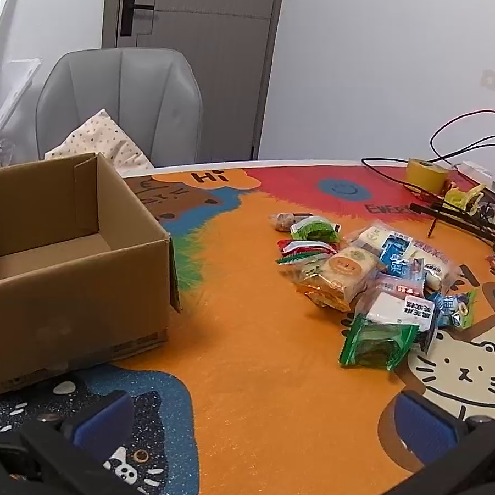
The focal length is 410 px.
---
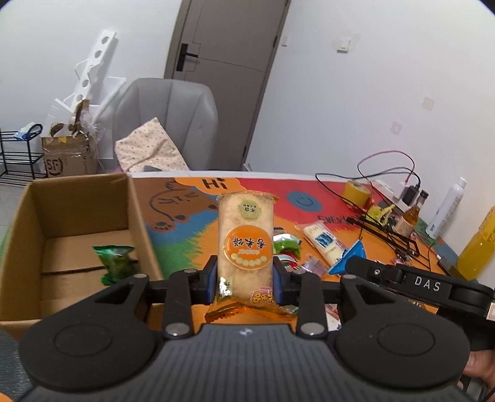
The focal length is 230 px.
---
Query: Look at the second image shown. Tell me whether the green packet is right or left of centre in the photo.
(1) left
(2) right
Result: 1
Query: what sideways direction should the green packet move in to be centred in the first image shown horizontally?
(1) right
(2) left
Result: 2
